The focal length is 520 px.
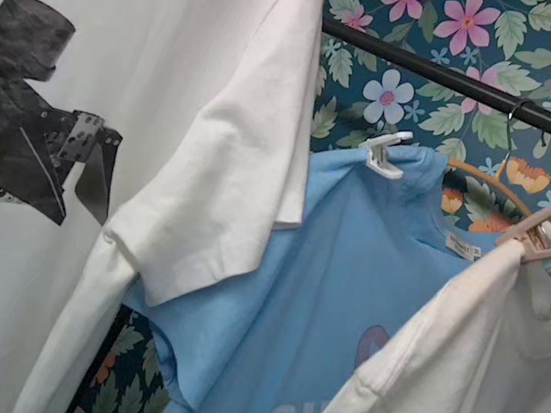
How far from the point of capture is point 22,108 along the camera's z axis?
1.142 ft

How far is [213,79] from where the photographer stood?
384 millimetres

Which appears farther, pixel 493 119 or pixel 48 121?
pixel 493 119

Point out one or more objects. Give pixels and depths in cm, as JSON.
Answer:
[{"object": "light blue t-shirt", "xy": [271, 312], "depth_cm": 39.3}]

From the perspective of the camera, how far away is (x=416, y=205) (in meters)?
0.43

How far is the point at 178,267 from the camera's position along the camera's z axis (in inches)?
14.13

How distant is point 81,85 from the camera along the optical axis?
0.36 meters

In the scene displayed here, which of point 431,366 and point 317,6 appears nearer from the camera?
point 431,366

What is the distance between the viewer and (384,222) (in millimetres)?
426

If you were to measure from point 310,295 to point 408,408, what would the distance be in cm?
17.0

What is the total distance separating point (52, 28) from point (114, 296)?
161 mm

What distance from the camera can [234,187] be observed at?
1.191ft

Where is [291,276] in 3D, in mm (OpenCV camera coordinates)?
(16, 47, 394)

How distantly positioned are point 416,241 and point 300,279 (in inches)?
4.81

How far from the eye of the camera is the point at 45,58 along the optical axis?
0.35m

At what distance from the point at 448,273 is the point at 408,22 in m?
0.47

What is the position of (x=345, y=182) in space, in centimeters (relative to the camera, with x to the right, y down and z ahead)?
(5.7, -1.8, 39.8)

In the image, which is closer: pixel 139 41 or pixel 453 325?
pixel 453 325
